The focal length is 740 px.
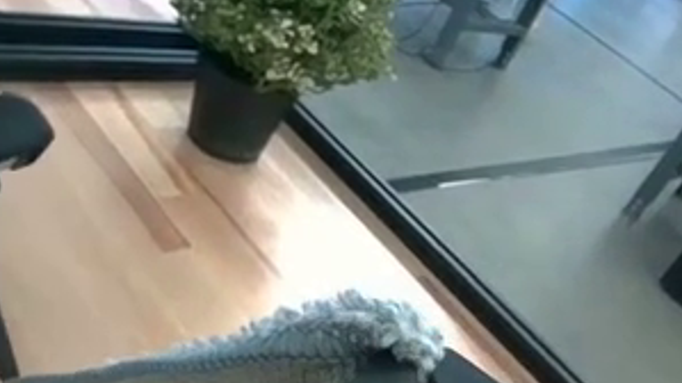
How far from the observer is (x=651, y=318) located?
100.21 inches

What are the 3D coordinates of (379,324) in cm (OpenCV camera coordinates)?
(0.5, 1.8, 10.0)

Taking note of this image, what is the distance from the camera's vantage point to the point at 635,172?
11.669 feet

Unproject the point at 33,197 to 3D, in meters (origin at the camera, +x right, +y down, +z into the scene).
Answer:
(-0.202, 0.004, 0.493)

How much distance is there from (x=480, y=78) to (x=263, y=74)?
11.063 ft

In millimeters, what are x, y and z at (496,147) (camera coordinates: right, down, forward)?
(661, -185, 3172)

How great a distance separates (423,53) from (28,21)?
3.239 metres

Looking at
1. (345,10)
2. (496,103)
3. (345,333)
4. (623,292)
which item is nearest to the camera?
(345,333)

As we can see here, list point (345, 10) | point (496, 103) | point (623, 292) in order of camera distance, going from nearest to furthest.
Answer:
point (345, 10) < point (623, 292) < point (496, 103)

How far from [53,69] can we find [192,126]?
118mm

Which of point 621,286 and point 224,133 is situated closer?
point 224,133

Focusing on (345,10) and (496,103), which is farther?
(496,103)

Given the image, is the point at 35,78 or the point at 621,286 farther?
the point at 621,286

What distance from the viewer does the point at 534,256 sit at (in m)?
2.589

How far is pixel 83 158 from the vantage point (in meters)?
0.547

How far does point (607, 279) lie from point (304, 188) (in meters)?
2.258

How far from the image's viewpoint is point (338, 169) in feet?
2.213

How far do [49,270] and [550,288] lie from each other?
7.270 feet

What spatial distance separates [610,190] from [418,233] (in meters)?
2.886

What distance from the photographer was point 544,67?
4.319 meters

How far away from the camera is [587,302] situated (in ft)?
8.115

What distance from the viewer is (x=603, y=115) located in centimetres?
405.4

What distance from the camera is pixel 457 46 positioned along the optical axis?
3.905m
